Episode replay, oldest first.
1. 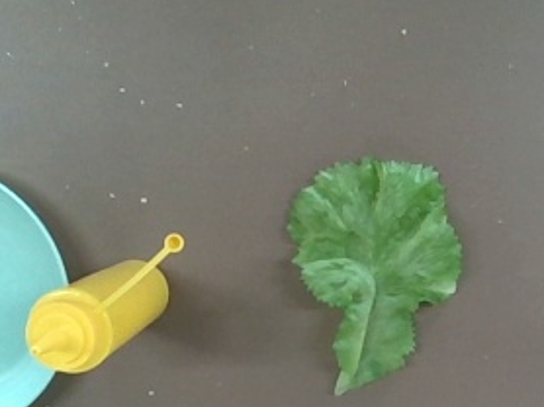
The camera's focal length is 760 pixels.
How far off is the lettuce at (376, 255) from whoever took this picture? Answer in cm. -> 52.7 centimetres
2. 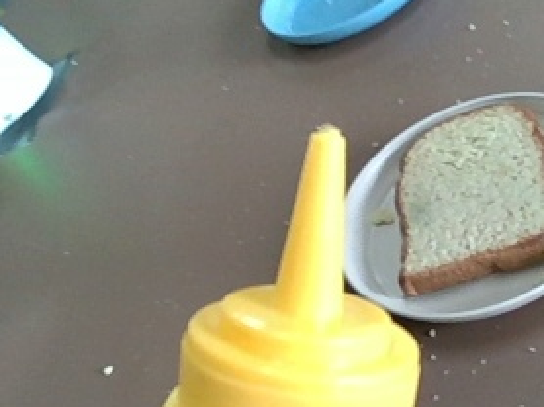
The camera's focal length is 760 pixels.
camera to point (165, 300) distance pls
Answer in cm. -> 62.5 centimetres
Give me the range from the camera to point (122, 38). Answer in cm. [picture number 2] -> 105.0 centimetres
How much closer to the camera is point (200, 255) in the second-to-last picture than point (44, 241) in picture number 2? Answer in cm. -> 23.3 centimetres
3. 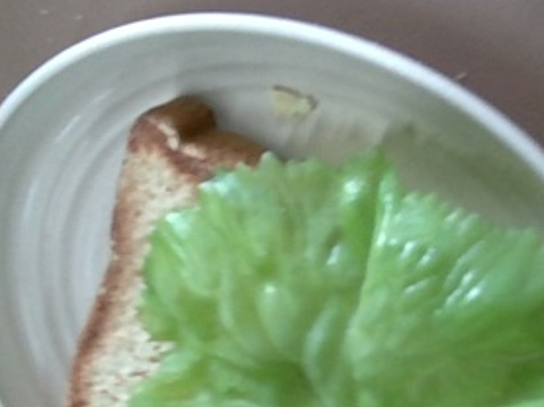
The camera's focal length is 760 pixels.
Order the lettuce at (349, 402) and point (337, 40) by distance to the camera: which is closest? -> the lettuce at (349, 402)
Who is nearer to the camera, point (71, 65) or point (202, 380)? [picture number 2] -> point (202, 380)
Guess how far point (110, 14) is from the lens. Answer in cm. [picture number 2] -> 113.1 centimetres
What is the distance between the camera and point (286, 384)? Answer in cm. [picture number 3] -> 12.5 centimetres
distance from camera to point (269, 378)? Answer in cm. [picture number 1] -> 55.1 centimetres
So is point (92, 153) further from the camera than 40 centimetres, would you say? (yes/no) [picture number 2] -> yes
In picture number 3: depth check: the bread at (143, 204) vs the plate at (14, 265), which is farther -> the plate
